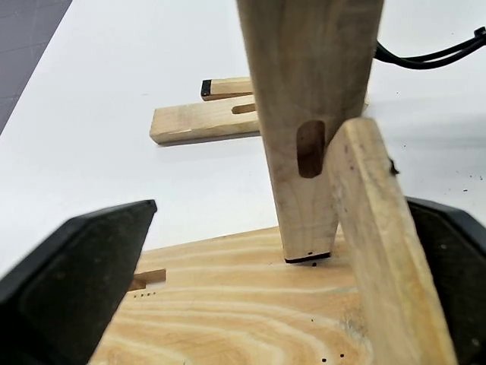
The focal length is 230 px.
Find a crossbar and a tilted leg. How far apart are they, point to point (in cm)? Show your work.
Crossbar: at (379, 250), depth ≈ 6.0 cm
Tilted leg: at (303, 114), depth ≈ 7.5 cm
Difference in the image plane ≈ 4.4 cm
Depth difference = 7.5 − 6.0 = 1.5 cm
Total distance = √(difference in the image plane² + depth difference²) = √(4.4² + 1.5²) = 4.6 cm
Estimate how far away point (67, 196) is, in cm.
26.7
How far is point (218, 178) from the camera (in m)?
0.248
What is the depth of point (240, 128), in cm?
25.9
